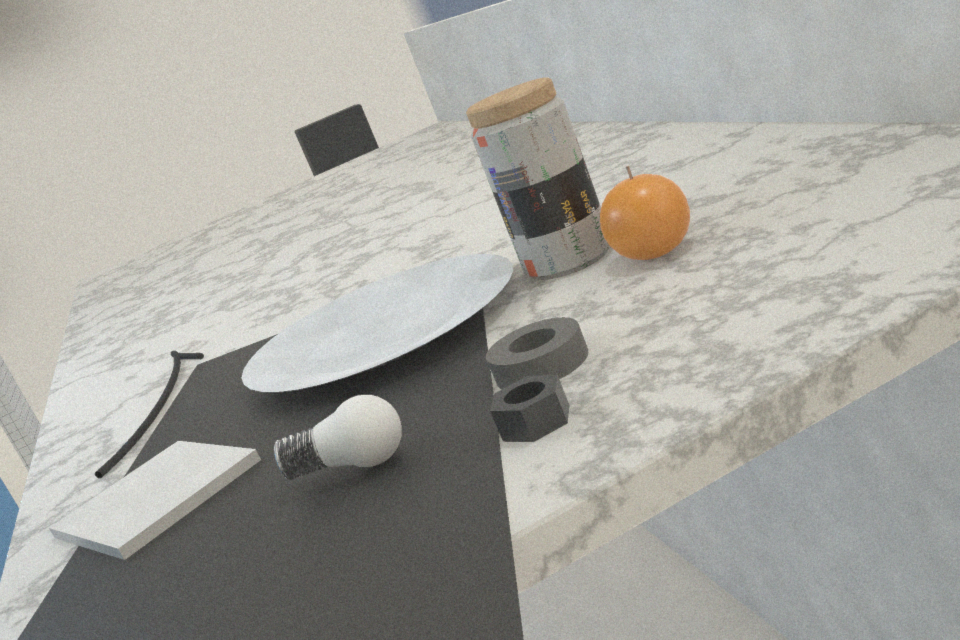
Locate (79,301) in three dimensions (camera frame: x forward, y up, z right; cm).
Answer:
(162.9, 3.0, -65.1)

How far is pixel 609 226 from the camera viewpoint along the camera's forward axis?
28.95 inches

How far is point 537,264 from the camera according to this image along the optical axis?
0.795 metres

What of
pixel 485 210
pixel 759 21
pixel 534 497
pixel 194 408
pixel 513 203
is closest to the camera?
pixel 534 497

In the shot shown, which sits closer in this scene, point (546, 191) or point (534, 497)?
point (534, 497)

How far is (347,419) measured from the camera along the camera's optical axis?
575mm

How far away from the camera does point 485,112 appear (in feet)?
2.482

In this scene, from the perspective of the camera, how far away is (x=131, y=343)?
117.7 centimetres

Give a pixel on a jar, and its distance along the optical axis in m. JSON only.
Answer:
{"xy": [539, 179], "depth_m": 0.764}

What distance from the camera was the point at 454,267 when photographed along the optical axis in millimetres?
889

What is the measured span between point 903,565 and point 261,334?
776 millimetres

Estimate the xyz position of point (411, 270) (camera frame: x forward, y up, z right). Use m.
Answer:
(0.924, 0.046, -0.063)

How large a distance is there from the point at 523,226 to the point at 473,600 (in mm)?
406

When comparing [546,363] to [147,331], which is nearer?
[546,363]

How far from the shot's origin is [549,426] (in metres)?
0.548

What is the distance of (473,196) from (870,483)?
0.570 meters

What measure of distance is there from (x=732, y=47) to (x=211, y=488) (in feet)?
2.218

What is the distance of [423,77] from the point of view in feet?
6.590
